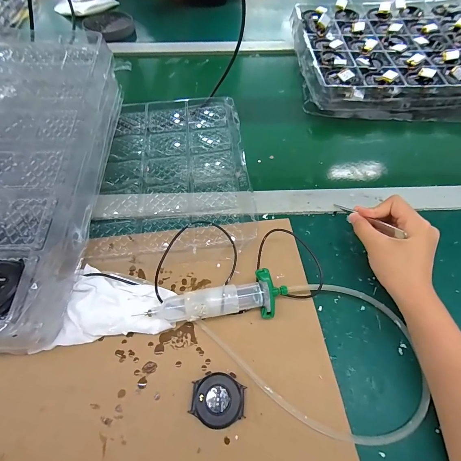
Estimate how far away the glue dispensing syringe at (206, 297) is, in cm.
29.1
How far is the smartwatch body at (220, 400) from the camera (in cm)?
25.4
